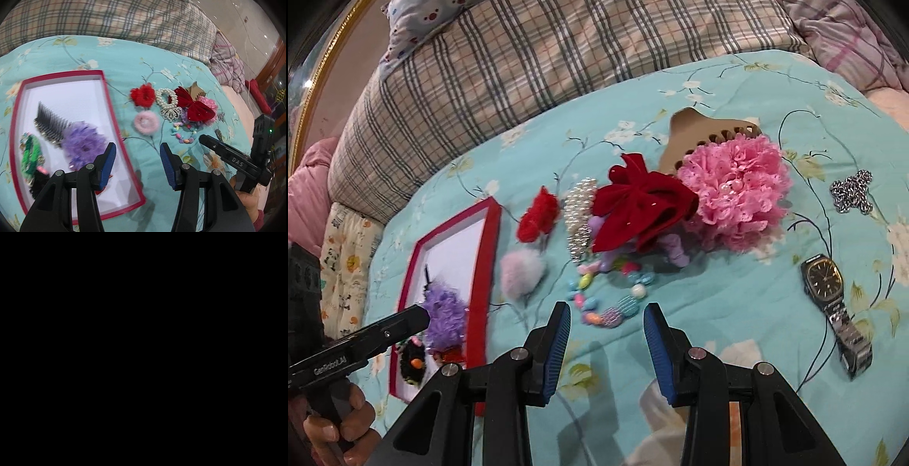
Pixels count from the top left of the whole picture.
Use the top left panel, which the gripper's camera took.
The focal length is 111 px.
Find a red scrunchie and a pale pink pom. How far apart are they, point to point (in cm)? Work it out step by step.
Red scrunchie: at (143, 95), depth ≈ 23.6 cm
Pale pink pom: at (146, 122), depth ≈ 20.2 cm
Offset across the image ≈ 5.6 cm
Depth offset = 23.6 - 20.2 = 3.4 cm
Total distance = √(offset across the image² + depth offset²) = √(5.6² + 3.4²) = 6.6 cm
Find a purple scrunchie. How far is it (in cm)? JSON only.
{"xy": [82, 141], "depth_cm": 13.2}
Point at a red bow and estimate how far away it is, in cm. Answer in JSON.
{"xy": [195, 106], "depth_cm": 24.3}
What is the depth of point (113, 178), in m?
0.16
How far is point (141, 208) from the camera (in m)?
0.14
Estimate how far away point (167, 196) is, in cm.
15.1
